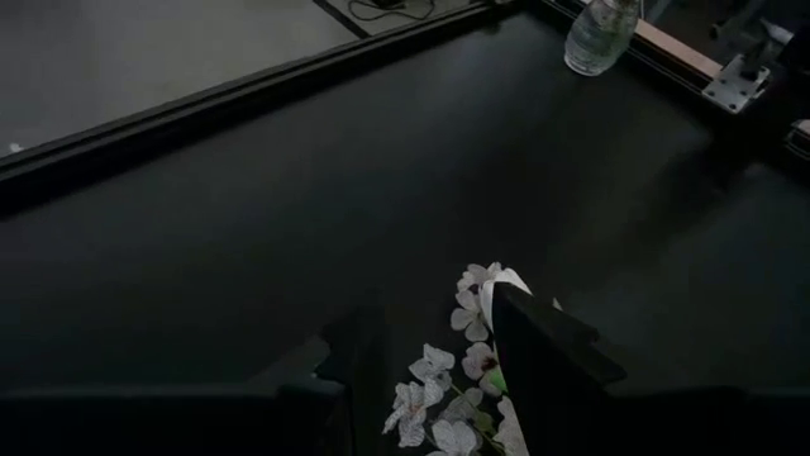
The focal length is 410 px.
I'd like the distance from the camera to the white bloom at <453, 436>.
(A) 37.1cm
(B) 23.0cm
(C) 59.9cm
(B)
Should the gripper go up or down in the onboard camera view so it's aimed squarely at the white bloom at <453, 436>?
(A) down
(B) up
(A)
The white bloom at <453, 436>: left or right of the hand?
(A) left
(B) right
(B)
